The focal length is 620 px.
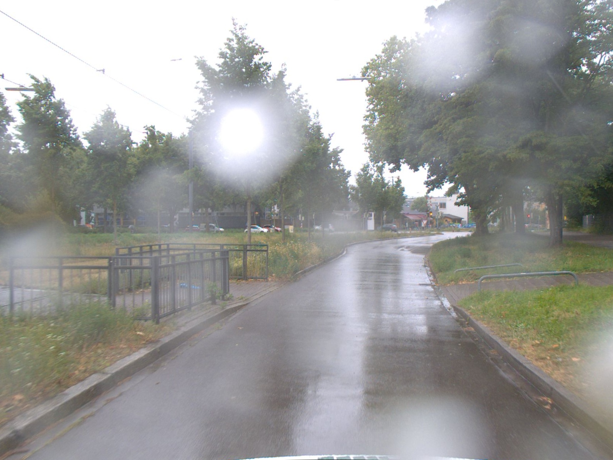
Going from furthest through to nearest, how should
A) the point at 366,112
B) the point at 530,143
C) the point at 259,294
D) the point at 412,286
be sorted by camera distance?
the point at 366,112 > the point at 530,143 > the point at 412,286 > the point at 259,294

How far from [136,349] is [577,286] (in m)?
8.61

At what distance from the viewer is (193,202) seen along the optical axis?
78722mm

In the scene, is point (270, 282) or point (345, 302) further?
point (270, 282)

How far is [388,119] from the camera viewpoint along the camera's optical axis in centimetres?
4161

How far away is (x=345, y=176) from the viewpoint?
40053mm

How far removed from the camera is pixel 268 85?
19866 millimetres

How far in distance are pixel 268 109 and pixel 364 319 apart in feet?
38.0

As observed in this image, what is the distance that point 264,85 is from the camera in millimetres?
20214

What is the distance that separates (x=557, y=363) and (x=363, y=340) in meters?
2.68

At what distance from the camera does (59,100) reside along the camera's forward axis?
2708 centimetres

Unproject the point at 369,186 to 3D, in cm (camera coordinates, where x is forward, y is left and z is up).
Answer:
(5978, -606, 404)

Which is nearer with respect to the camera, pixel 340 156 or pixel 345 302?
pixel 345 302

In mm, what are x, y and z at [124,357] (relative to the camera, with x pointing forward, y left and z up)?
(6844, 1977, -1322)

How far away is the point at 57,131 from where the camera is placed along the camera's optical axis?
2679 centimetres

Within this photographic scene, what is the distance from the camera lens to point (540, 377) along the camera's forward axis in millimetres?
6185

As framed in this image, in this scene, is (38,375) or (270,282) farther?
(270,282)

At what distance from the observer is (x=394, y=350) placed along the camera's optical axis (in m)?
7.83

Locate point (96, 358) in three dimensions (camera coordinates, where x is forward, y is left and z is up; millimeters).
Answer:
(6515, 2169, -1268)

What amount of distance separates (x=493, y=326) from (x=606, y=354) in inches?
96.9

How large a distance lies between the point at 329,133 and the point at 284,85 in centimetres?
1386

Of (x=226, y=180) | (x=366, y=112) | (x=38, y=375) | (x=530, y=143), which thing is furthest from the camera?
(x=366, y=112)

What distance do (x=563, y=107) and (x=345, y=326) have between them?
1802cm
